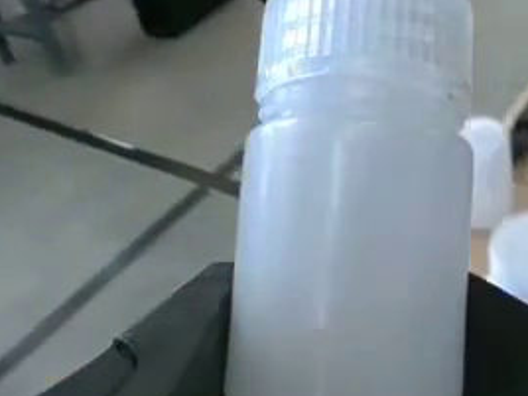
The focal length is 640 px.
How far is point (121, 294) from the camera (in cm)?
184.9
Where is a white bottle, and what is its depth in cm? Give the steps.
Pixel: (355, 209)
Edges: (239, 198), (469, 211)
Apparent span = √((469 - 239)² + (211 - 198)²) = 230 px
True span ≈ 3.3 cm
Distance from the camera = focal length · true span / apparent span = 640 · 3.3 / 230 = 9.2 cm
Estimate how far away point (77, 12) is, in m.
3.942
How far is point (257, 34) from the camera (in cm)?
311.4
